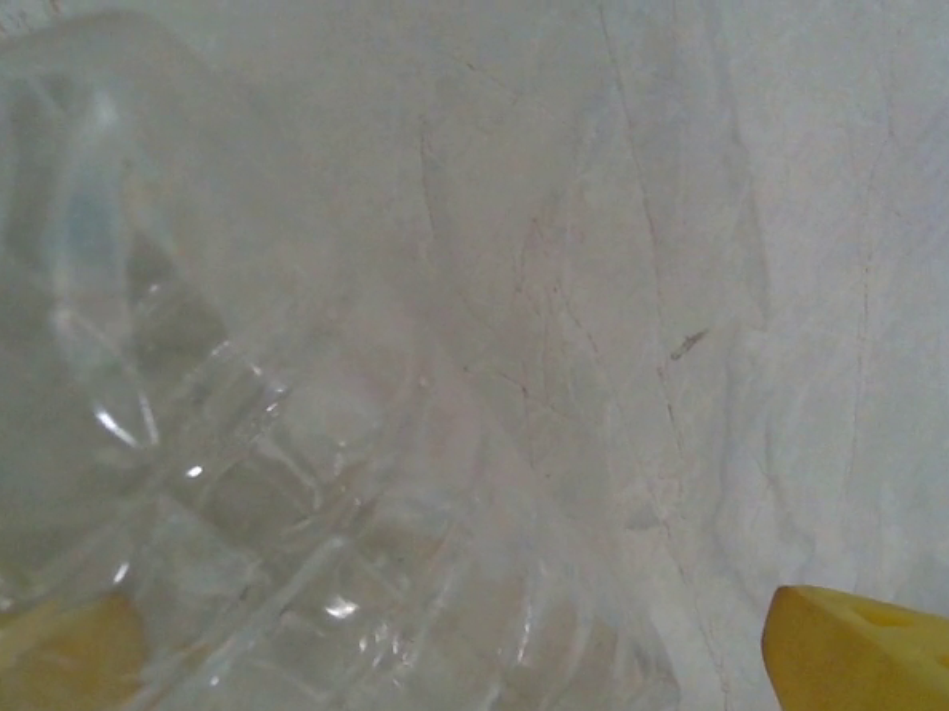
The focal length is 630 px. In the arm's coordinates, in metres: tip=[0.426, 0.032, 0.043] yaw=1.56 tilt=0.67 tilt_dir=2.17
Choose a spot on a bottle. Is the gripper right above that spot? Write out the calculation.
Bottle: at (246, 536)
Spot straight below the gripper: (376, 572)
Offset right in the image ≈ -0.022 m
Offset up in the image ≈ 0.011 m
Image right, in the arm's axes = (cos(yaw), sin(yaw)) = (cos(1.56), sin(1.56)) = (0.011, 1.000)
Image up, in the arm's axes = (-sin(yaw), cos(yaw)) = (-1.000, 0.011)
Move = offset right × image right + offset up × image up = -0.022 × (0.011, 1.000) + 0.011 × (-1.000, 0.011) = (-0.011, -0.022) m
Target = tip + move = (0.426, 0.032) + (-0.011, -0.022) = (0.415, 0.010) m
Distance to move = √((-0.011)² + (-0.022)²) = 0.025 m
Lined up (within 0.02 m)? 0.025 ≥ 0.02, so no
